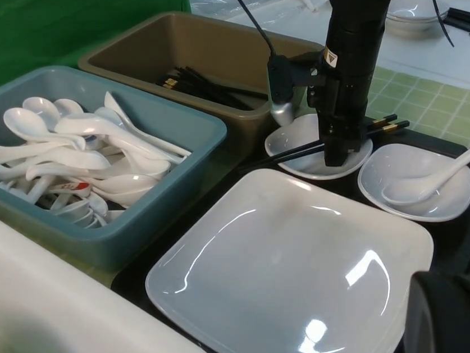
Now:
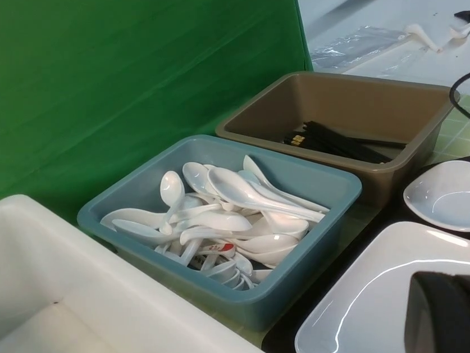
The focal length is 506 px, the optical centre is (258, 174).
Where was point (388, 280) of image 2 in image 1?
[246, 223]
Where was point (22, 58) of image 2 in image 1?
out of view
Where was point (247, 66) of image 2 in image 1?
out of view
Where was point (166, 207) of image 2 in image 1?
[14, 141]
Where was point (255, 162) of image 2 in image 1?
[116, 100]
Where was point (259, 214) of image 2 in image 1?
[121, 154]
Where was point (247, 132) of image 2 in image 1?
[114, 68]
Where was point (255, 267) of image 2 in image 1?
[110, 207]
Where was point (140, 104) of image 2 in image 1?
out of view
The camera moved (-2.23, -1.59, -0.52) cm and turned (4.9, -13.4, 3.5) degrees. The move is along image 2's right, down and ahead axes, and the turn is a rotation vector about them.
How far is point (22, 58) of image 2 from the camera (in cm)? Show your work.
Match in image 1: out of view, so can't triangulate
Depth ≈ 59.0 cm
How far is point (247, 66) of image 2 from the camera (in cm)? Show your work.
Match in image 1: out of view, so can't triangulate
Depth ≈ 85.5 cm
